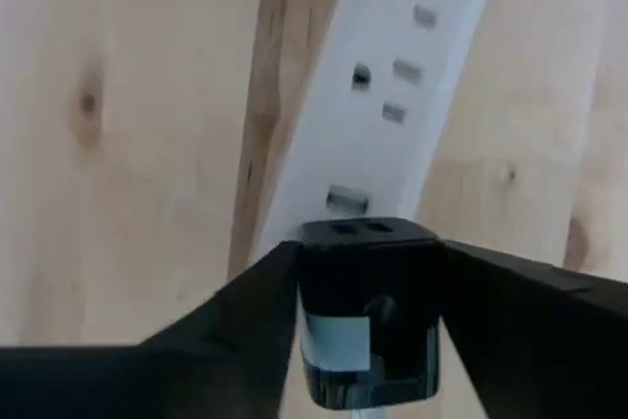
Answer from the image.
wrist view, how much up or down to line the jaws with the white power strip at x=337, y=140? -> 2.4 cm up
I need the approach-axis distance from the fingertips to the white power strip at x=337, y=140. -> 2.5 cm
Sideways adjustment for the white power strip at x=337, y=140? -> 0.6 cm to the left
